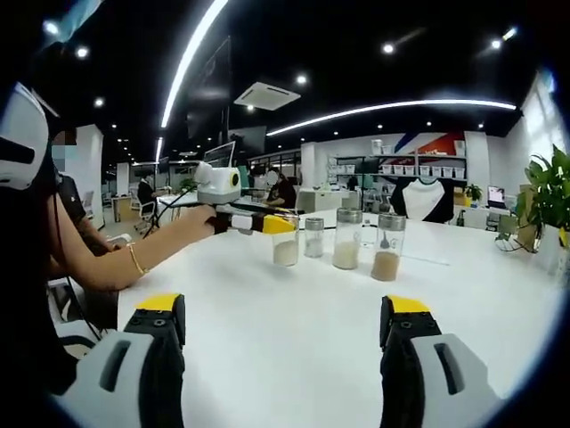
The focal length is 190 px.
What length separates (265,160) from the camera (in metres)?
5.720

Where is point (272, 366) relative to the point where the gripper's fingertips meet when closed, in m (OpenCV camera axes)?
(-0.021, 0.097, 0.015)

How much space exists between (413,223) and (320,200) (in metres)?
2.818

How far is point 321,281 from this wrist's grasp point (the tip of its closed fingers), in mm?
217

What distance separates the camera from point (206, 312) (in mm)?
225

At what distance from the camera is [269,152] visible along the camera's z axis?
223.45 inches

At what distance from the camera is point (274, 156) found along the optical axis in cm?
566.3

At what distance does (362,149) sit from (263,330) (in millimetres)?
5783

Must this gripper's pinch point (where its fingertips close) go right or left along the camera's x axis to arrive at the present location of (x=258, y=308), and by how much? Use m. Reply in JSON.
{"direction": "left", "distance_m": 0.045}

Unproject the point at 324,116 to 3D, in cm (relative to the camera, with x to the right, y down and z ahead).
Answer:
(98.8, -229.2, 392.2)

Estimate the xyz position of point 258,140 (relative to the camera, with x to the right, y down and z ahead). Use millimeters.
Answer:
(-269, -834, 2009)

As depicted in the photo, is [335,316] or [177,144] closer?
[335,316]

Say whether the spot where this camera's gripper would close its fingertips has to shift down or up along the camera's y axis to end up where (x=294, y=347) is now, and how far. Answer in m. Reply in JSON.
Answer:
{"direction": "down", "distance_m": 0.093}

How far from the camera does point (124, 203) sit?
3.712 metres

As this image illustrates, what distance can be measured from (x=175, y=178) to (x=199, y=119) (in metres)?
5.138

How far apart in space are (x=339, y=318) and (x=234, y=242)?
399mm

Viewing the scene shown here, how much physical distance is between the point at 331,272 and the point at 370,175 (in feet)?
12.106

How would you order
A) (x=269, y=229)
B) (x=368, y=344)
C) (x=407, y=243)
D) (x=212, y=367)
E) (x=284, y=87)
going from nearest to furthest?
1. (x=212, y=367)
2. (x=368, y=344)
3. (x=269, y=229)
4. (x=407, y=243)
5. (x=284, y=87)

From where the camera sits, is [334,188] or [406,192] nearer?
[406,192]

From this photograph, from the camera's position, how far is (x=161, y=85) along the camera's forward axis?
215.0 cm

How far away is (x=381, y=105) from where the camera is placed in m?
2.958

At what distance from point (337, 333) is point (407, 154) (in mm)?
5288

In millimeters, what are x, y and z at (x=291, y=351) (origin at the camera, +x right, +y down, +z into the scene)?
(10, 149, 164)

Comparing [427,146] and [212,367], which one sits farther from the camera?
[427,146]

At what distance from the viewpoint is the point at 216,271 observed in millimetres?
357

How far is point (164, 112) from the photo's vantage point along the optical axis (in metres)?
3.076

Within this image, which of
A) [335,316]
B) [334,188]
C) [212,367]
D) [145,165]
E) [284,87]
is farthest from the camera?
[145,165]
